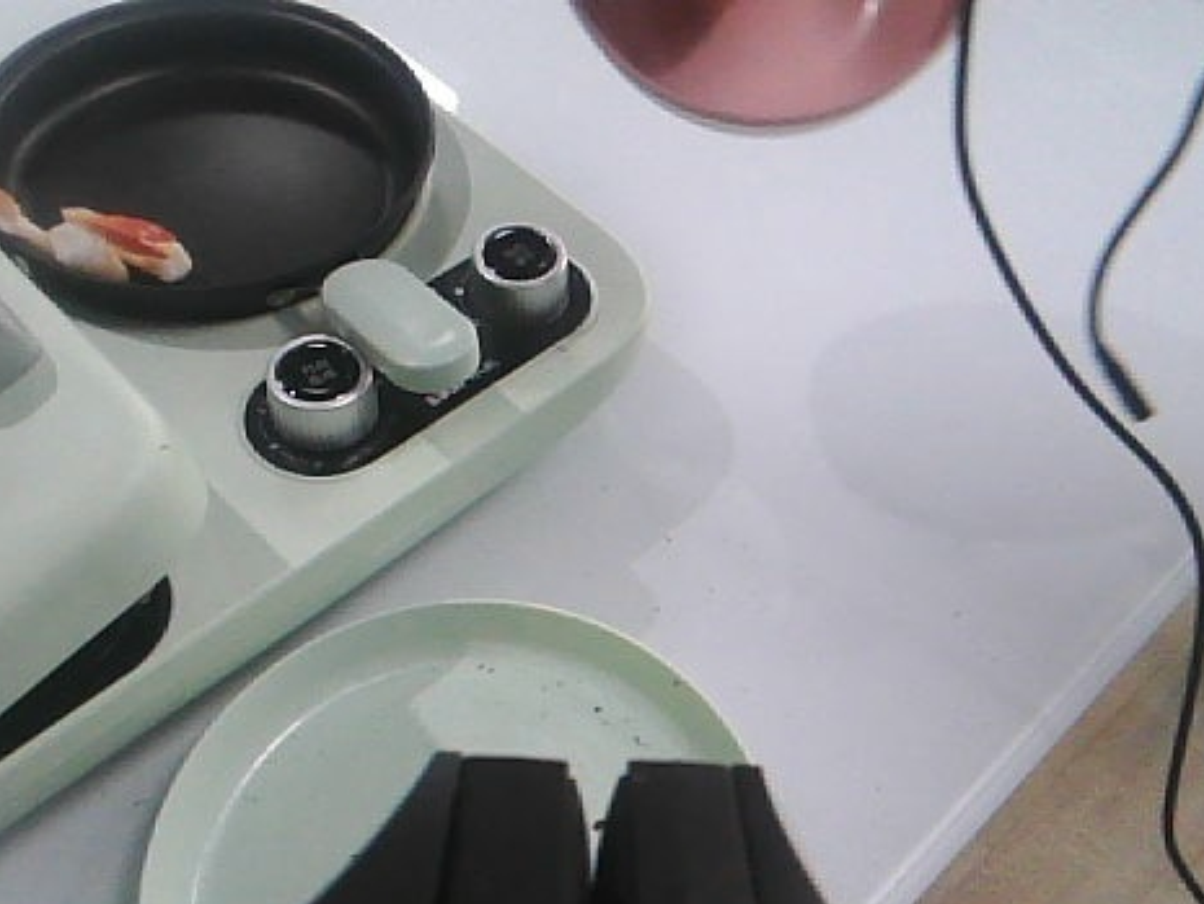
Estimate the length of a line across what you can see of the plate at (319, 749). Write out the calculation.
Physical size ≈ 16.5 cm
Edges: (142, 868), (643, 650)
Apparent size = √((643 − 142)² + (868 − 650)²) = 546 px
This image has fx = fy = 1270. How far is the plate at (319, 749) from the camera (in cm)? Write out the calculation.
Depth = focal length × physical size ÷ apparent size = 1270 × 16.5 ÷ 546 = 38.4 cm
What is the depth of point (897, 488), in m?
0.488
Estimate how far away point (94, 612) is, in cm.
32.6
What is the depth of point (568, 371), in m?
0.434
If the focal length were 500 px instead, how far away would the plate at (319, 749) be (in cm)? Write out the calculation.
Depth = focal length × physical size ÷ apparent size = 500 × 16.5 ÷ 546 = 15.1 cm
